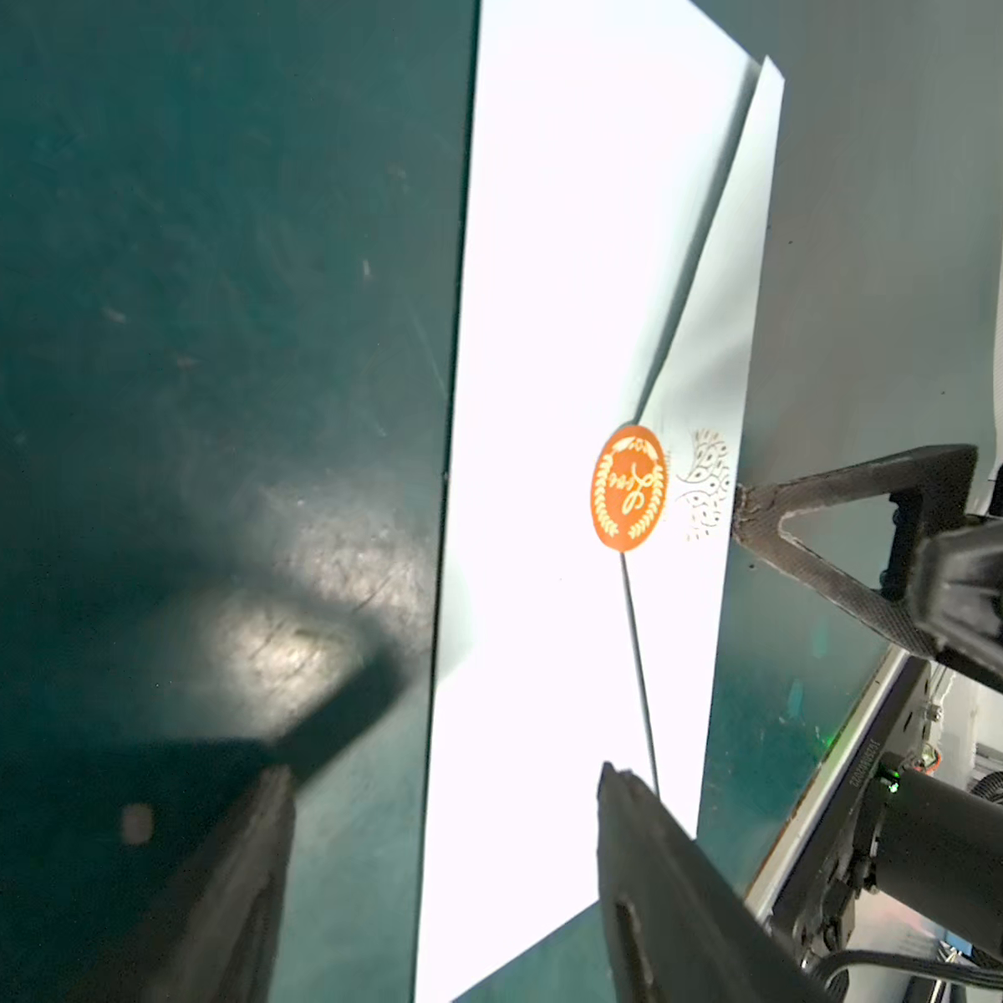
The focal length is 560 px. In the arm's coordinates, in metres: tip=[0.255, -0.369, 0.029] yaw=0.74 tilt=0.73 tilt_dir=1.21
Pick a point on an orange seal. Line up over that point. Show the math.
Orange seal: at (630, 487)
Going straight down, the gripper lands at: (390, 747)
Offset right in the picture ≈ 0.074 m
Offset up in the picture ≈ 0.041 m
Picture right, in the arm's axes = (cos(yaw), sin(yaw)) = (cos(0.74), sin(0.74)) = (0.738, 0.674)
Picture up, in the arm's axes = (-sin(yaw), cos(yaw)) = (-0.674, 0.738)
Move = offset right * picture right + offset up * picture up = 0.074 * (0.738, 0.674) + 0.041 * (-0.674, 0.738) = (0.027, 0.080) m
New position = tip + move = (0.255, -0.369) + (0.027, 0.080) = (0.282, -0.289) m
Distance to move = sqrt(0.027^2 + 0.080^2) = 0.084 m
Already lined up (within 0.02 m)? 0.084 >= 0.02, so no
